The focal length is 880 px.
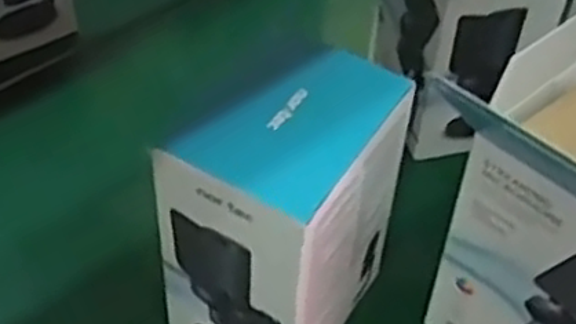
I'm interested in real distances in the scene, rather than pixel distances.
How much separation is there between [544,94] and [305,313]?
22.7cm

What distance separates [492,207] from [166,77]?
0.74 meters

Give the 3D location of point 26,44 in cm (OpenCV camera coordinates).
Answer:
(-27.4, -12.4, 92.6)

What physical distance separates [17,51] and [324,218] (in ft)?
1.68

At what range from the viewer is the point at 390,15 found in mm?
861

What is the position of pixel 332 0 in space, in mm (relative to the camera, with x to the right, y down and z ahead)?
(63, -227, 1227)

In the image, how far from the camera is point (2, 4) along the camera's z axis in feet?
2.89

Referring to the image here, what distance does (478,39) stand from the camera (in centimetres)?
75.9

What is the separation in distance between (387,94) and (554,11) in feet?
0.83

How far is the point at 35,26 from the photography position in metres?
0.92

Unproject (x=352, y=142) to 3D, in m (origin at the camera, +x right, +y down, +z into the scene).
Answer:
(0.044, -0.013, 0.603)

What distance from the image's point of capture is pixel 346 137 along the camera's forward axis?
1.980ft

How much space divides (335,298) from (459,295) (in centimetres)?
9.5

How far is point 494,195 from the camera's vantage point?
58.0 cm

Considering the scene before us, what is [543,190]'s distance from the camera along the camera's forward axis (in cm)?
54.6

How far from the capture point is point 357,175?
1.864 feet

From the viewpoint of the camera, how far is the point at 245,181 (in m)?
0.61
